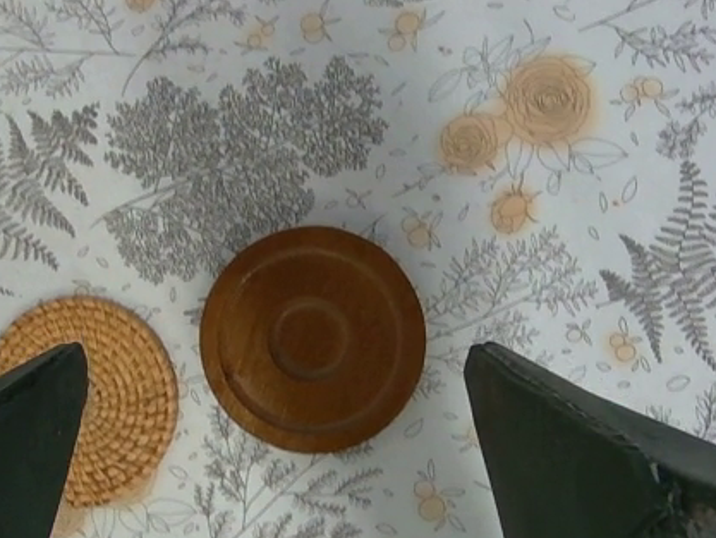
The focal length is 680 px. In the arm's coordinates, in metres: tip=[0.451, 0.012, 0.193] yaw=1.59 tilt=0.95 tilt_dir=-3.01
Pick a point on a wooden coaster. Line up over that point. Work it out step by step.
Wooden coaster: pixel (313, 324)
Going straight down, the gripper lands at: (335, 337)
Offset right in the image ≈ -0.011 m
Offset up in the image ≈ 0.006 m
Image right, in the arm's axes = (cos(yaw), sin(yaw)) = (cos(1.59), sin(1.59)) = (-0.019, 1.000)
Image up, in the arm's axes = (-sin(yaw), cos(yaw)) = (-1.000, -0.019)
Move = offset right · image right + offset up · image up = -0.011 · (-0.019, 1.000) + 0.006 · (-1.000, -0.019) = (-0.006, -0.011) m
Target = tip + move = (0.451, 0.012) + (-0.006, -0.011) = (0.445, 0.001) m
Length of the move = √((-0.006)² + (-0.011)²) = 0.013 m
Already lined up (within 0.02 m)? 0.013 < 0.02, so yes
